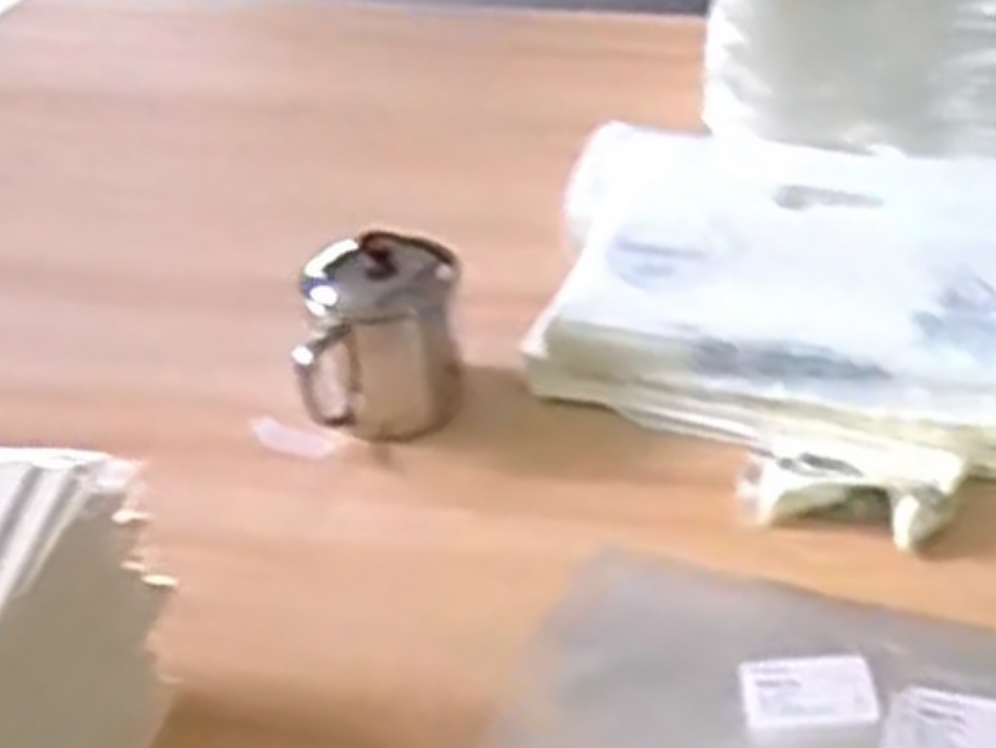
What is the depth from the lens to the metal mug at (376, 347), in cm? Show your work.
Opposite edges: (376, 228), (376, 442)
True size across the line of sight ≈ 12.4 cm
Size in pixels = 442 - 228 = 214 px
Focal length ≈ 1530 px
Distance = focal length × true size / size in pixels = 1530 × 12.4 / 214 = 88.7 cm
